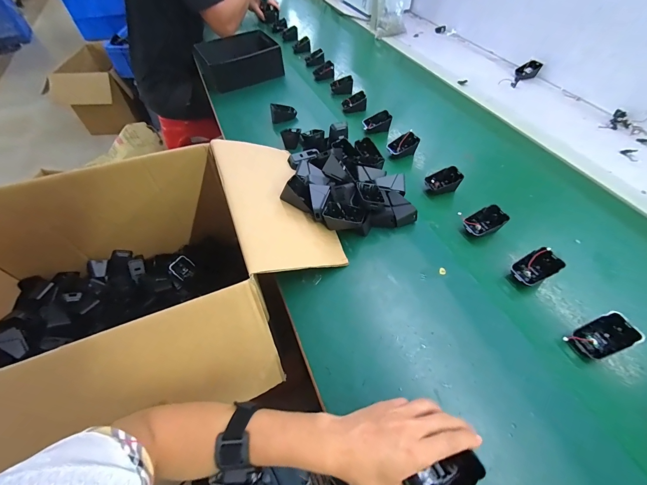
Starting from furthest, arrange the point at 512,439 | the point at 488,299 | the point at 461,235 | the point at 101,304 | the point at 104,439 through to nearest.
the point at 101,304 → the point at 461,235 → the point at 488,299 → the point at 512,439 → the point at 104,439

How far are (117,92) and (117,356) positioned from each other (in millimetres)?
2088

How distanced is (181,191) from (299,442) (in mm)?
548

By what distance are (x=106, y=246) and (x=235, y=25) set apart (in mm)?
900

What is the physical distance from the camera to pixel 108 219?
0.643 m

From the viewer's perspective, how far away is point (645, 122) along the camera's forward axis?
73.3 centimetres

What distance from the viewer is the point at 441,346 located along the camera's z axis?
0.409 m

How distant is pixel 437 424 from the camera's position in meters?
0.305

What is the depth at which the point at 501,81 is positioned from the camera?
0.905m

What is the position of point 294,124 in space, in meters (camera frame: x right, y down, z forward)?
(-0.079, -0.321, 0.785)

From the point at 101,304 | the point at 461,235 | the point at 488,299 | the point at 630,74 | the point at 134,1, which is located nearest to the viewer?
the point at 488,299

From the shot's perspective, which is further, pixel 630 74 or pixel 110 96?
pixel 110 96

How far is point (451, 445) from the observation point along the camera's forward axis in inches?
11.43

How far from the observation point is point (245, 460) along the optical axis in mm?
292

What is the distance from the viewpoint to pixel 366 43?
1423mm

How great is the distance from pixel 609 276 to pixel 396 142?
0.468 meters

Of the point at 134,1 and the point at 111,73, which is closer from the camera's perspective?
the point at 134,1

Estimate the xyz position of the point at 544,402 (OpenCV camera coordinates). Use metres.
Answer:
(0.282, 0.204, 0.368)

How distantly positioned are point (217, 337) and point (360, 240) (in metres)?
0.286

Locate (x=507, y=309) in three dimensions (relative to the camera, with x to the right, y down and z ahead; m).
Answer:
(0.283, 0.103, 0.443)

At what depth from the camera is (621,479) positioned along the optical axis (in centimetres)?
32.2

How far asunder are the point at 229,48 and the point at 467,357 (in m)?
1.104
